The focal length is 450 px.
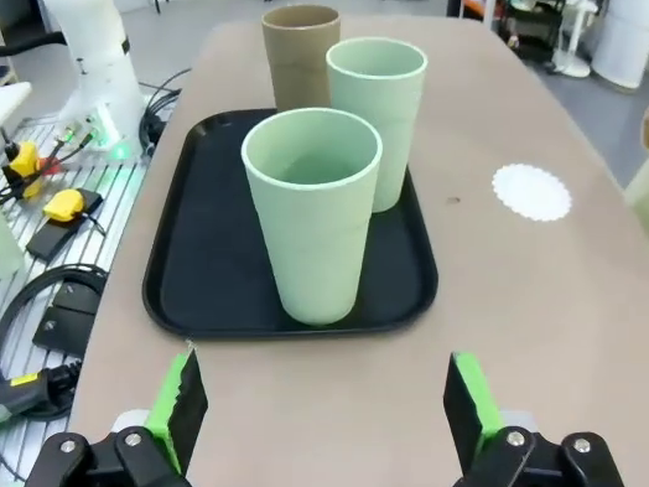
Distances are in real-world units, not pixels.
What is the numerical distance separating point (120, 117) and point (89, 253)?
0.942 feet

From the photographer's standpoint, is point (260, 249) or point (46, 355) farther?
point (46, 355)

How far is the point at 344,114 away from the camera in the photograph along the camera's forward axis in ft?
0.96

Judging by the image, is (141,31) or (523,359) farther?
(141,31)

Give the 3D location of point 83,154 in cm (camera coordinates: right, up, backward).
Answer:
(-45.8, 17.0, -75.8)

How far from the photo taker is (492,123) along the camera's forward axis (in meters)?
0.58

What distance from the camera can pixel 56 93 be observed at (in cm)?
252.5

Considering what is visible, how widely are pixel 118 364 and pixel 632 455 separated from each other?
434 mm

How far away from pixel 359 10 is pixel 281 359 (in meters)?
3.56

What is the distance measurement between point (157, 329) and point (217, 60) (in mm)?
534

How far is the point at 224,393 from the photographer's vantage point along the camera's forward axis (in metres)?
0.33

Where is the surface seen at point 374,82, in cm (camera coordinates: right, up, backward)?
(4.0, 12.6, -33.4)

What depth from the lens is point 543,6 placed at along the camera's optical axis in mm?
2385

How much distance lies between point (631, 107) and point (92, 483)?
125.01 inches

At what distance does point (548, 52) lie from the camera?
8.103 feet

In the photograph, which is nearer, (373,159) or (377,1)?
(373,159)

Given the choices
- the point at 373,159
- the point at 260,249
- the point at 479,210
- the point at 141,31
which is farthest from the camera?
the point at 141,31

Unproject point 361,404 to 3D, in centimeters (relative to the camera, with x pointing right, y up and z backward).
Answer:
(2.8, -12.1, -32.3)

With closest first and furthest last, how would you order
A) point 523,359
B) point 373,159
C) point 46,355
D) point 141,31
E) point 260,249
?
point 373,159, point 523,359, point 260,249, point 46,355, point 141,31

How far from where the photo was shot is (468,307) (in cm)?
37.9

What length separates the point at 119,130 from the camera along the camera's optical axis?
769 millimetres

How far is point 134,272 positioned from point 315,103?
0.26 m

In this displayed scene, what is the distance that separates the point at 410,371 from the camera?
0.34 m
